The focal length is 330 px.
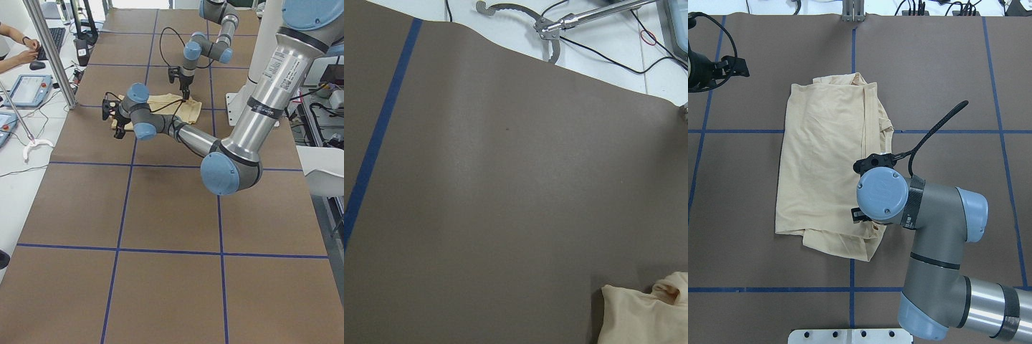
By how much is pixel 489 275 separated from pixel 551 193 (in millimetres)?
105

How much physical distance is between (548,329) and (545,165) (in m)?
0.16

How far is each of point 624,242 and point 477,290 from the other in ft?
0.53

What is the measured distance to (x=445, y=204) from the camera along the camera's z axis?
11.83 inches

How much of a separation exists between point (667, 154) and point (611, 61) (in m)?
0.29

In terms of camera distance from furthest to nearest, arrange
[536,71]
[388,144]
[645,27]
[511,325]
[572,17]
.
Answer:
[645,27] > [572,17] > [536,71] > [388,144] > [511,325]

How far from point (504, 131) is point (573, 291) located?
0.17 m

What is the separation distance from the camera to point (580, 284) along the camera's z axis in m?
0.31

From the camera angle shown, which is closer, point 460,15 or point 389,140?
point 389,140

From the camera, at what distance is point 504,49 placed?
40.8cm

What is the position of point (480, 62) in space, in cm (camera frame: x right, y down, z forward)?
(-4.1, -12.7, 38.6)

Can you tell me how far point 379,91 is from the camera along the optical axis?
1.073ft

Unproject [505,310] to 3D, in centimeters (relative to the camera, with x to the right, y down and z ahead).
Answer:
(-0.9, 11.6, 27.8)

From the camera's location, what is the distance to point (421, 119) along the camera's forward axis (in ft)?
1.08

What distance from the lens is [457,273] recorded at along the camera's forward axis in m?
0.28

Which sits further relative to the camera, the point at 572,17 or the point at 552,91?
the point at 572,17

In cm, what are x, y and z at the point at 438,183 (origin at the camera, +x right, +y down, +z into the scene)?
(-7.1, 1.0, 30.7)

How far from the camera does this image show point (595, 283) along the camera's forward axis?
316 millimetres

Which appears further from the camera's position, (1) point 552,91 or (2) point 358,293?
(1) point 552,91

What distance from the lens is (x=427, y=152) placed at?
0.32 meters

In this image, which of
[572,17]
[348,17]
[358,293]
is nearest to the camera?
[358,293]

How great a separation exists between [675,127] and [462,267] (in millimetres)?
340

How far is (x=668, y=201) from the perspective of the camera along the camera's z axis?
391mm
